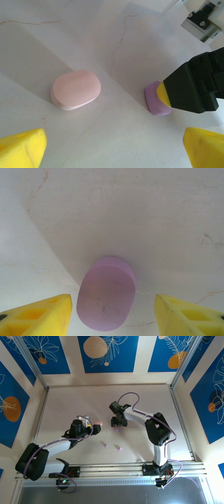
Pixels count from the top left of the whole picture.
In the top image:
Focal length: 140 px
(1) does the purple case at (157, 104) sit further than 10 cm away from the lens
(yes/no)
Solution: Yes.
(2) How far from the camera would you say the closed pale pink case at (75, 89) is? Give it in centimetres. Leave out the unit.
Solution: 15.3
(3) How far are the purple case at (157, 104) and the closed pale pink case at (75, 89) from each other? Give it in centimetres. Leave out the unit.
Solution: 13.5
